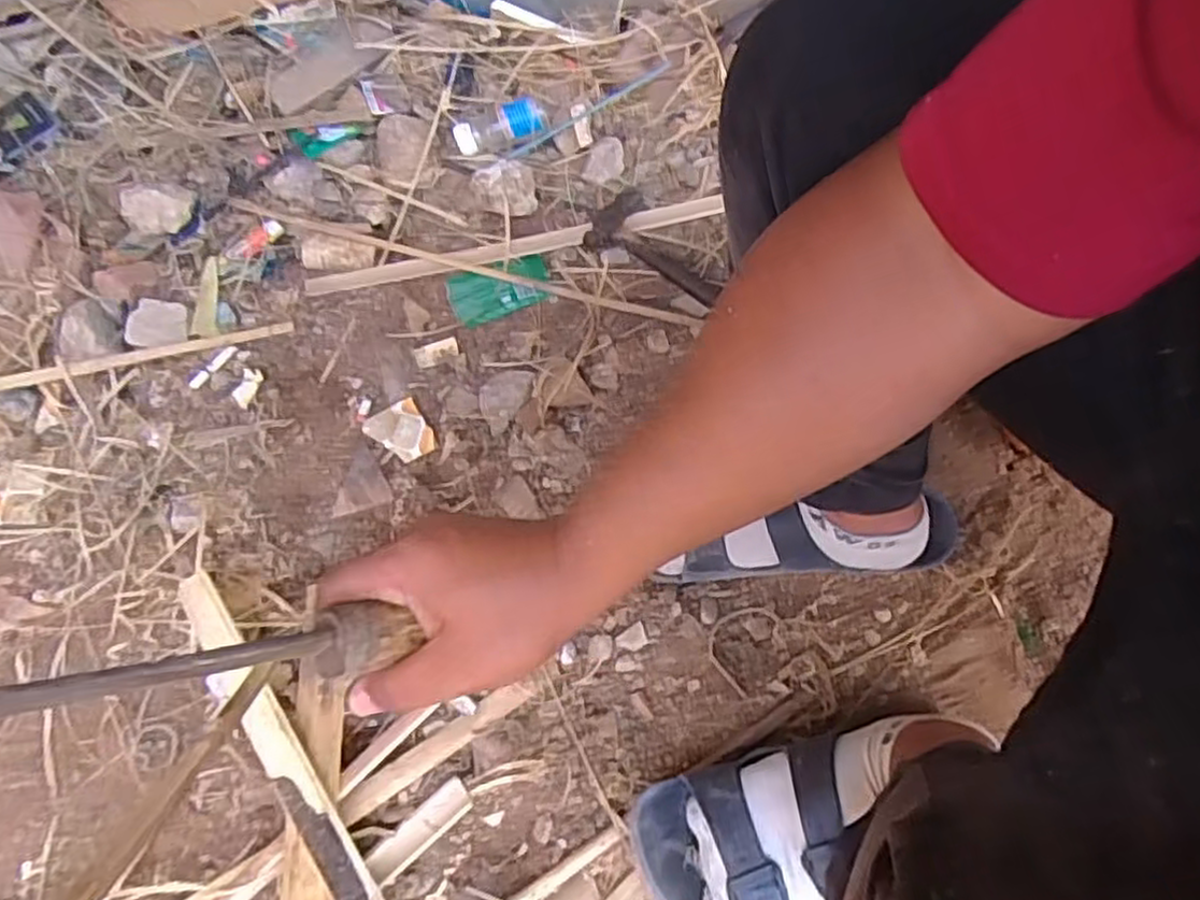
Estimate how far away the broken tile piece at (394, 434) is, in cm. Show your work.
Opposite edges: (383, 409), (417, 460)
True span ≈ 5.5 cm
Span in pixels = √((417 - 383)² + (460 - 409)²) = 61 px
Focal length ≈ 770 px
Distance = focal length × true span / span in pixels = 770 × 5.5 / 61 = 69.4 cm
